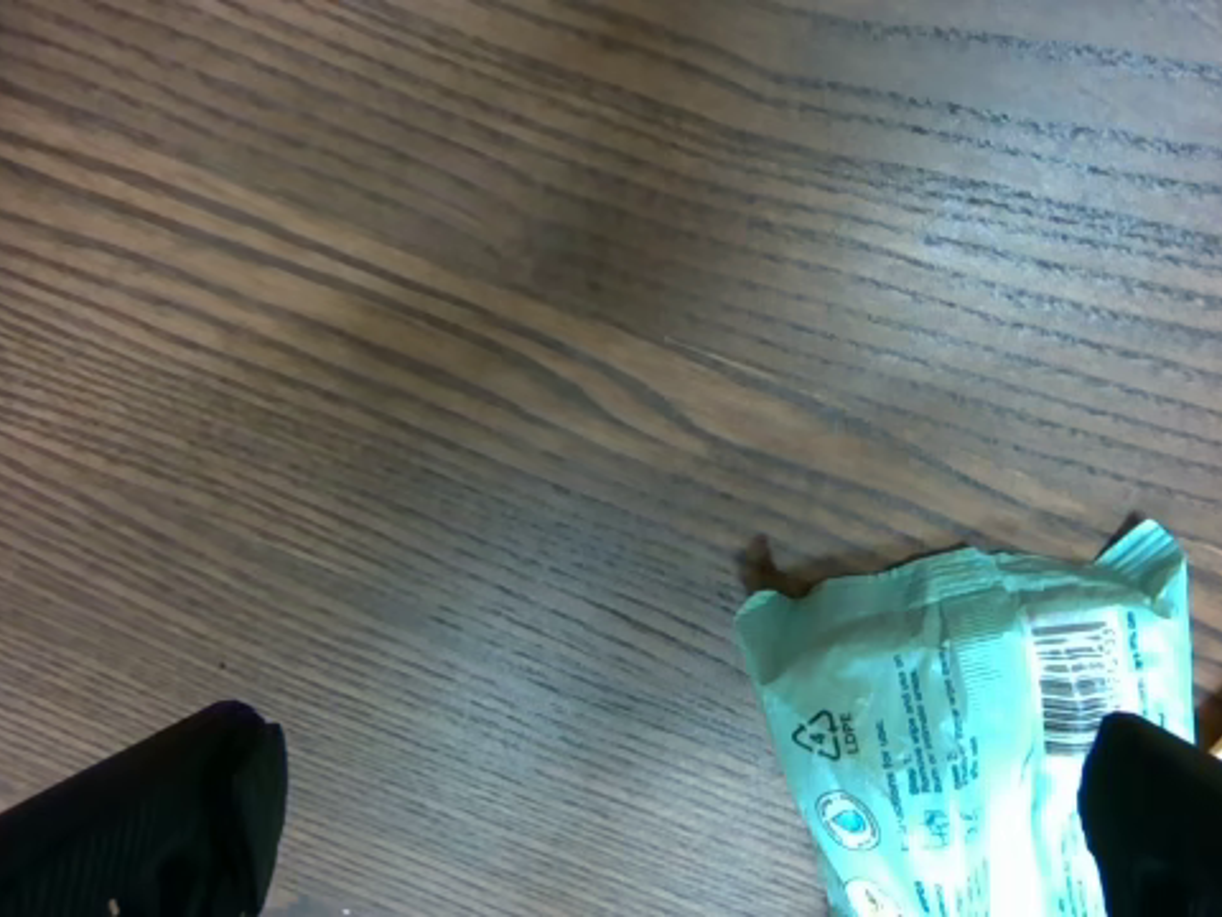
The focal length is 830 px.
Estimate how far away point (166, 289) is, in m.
0.165
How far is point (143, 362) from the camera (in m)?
0.170
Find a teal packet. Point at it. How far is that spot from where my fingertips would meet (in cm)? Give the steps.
Where the fingertips would meet: at (658, 753), depth ≈ 9.5 cm
Teal packet: at (945, 671), depth ≈ 14.6 cm
Forward = object depth - fingertip depth = 14.6 - 9.5 = 5.1 cm
Right of the fingertips ≈ 5.0 cm
Down from the fingertips ≈ 0.4 cm
Total distance = sqrt(forward^2 + right^2 + down^2) = sqrt(5.1^2 + 5.0^2 + 0.4^2) = 7.2 cm
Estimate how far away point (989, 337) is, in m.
0.149
